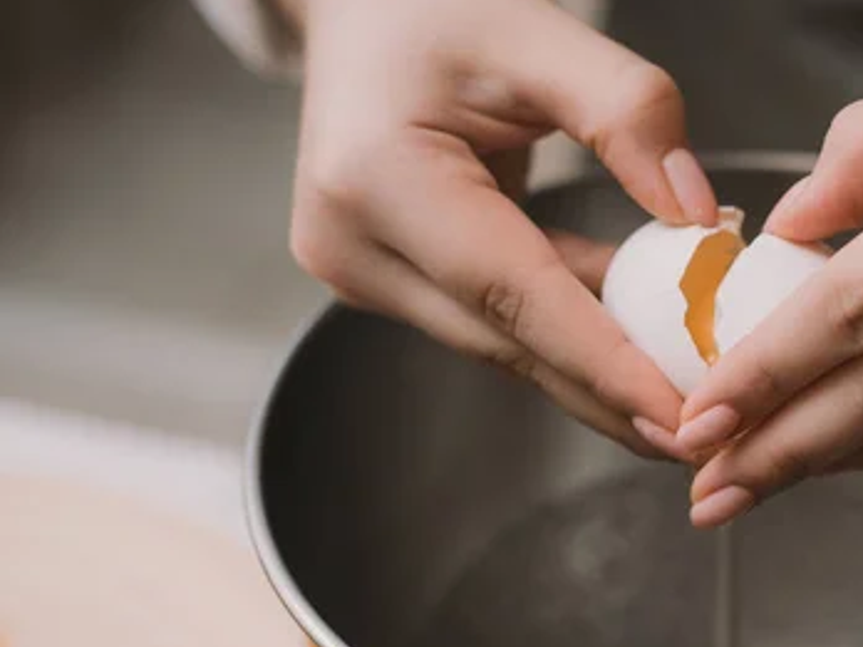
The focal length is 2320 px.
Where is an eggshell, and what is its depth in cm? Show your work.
Location: (660, 293)
Edge pixels: (663, 224), (673, 385)
Size in pixels = sqrt((673 - 663)^2 + (385 - 224)^2) = 161 px
True size: about 4.0 cm
Distance from the camera = focal length * true size / size in pixels = 2320 * 4.0 / 161 = 57.6 cm
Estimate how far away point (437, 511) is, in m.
0.705
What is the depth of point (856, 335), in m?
0.533
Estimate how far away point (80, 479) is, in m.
0.761
